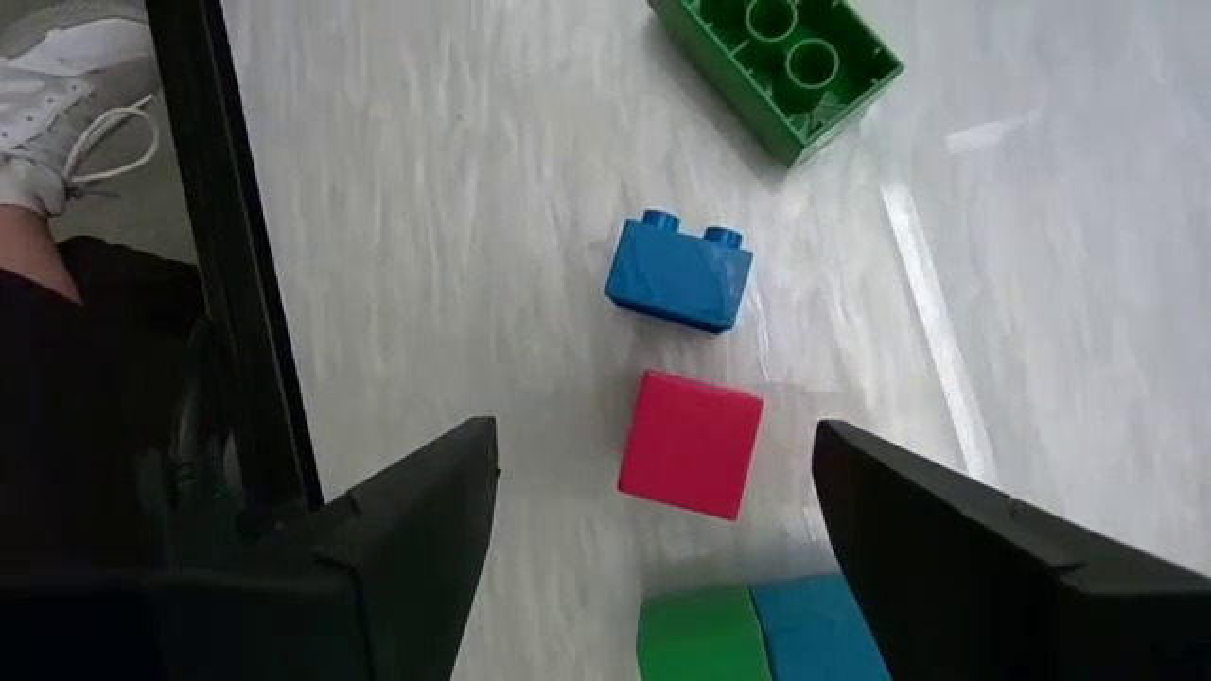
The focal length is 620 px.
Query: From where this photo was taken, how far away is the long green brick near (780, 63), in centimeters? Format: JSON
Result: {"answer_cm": 15.8}
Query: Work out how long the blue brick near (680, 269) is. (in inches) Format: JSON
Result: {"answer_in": 1.2}
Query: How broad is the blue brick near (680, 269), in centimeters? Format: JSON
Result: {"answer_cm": 2.1}
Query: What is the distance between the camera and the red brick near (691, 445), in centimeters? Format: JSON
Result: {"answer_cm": 14.5}
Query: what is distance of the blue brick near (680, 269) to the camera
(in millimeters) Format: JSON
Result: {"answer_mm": 143}
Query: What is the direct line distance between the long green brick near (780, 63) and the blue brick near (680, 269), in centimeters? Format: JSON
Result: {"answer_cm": 6.4}
